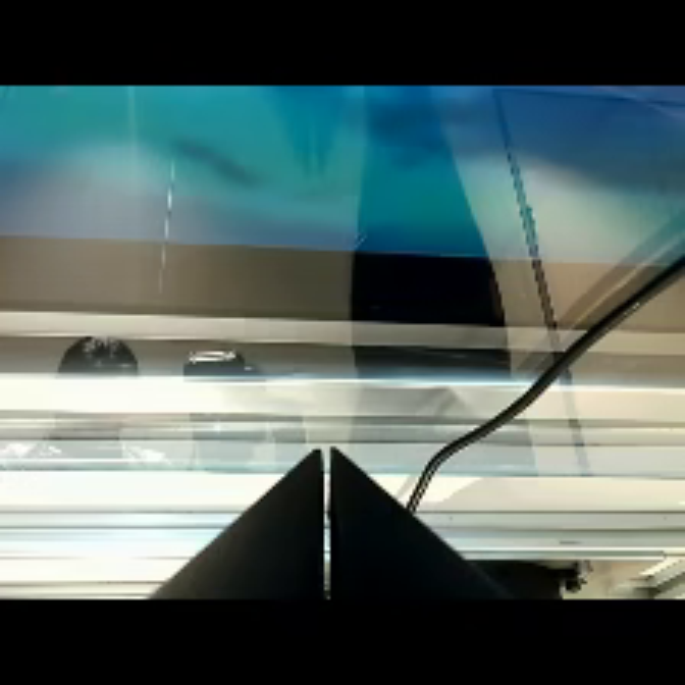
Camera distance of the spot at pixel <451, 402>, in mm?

420 mm

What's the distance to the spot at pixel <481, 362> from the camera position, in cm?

41.1 cm

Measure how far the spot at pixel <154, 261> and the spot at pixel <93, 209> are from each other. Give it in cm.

4.3 cm

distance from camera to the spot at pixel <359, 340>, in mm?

397 mm

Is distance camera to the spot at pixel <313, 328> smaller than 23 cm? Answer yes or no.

No

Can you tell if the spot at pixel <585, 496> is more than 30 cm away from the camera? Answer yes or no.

Yes

